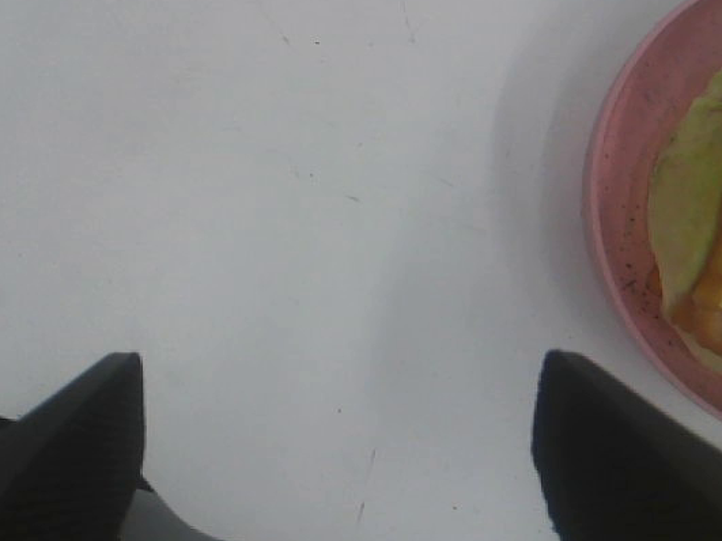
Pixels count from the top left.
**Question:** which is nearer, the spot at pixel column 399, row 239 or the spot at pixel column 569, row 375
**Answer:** the spot at pixel column 569, row 375

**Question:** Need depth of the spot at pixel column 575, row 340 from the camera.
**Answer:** about 320 mm

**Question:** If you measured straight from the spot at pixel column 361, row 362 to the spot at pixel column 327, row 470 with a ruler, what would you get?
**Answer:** about 51 mm

